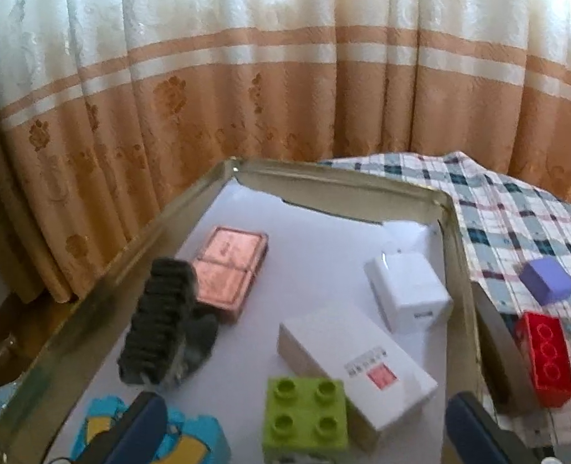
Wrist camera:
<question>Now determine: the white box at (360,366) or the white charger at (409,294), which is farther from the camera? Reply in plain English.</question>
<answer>Probably the white charger.</answer>
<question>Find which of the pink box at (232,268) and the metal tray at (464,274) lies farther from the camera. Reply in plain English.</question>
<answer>My answer is the pink box.</answer>
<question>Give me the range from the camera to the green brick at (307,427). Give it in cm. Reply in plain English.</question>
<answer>Estimated at 10.6 cm.</answer>
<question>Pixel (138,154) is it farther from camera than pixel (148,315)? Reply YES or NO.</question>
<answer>YES</answer>
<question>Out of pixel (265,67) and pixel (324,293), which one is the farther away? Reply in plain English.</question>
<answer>Pixel (265,67) is more distant.</answer>
